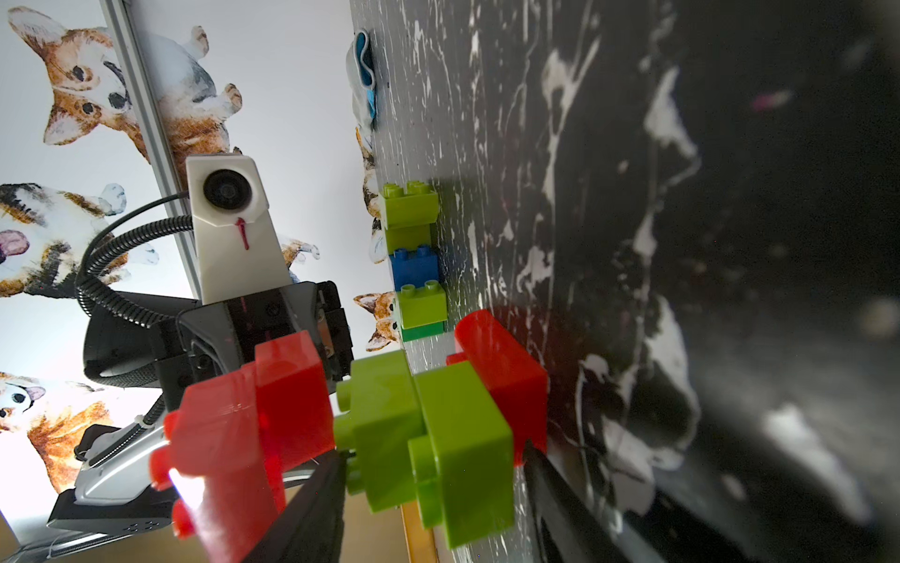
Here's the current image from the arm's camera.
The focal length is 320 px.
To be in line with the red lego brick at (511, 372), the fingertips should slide 2.1 centimetres to the right.
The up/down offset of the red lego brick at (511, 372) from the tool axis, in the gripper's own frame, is 2.4 centimetres up.
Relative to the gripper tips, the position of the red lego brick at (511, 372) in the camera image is higher.
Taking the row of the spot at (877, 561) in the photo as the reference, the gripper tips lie above it.
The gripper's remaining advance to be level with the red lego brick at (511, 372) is 1.1 centimetres.
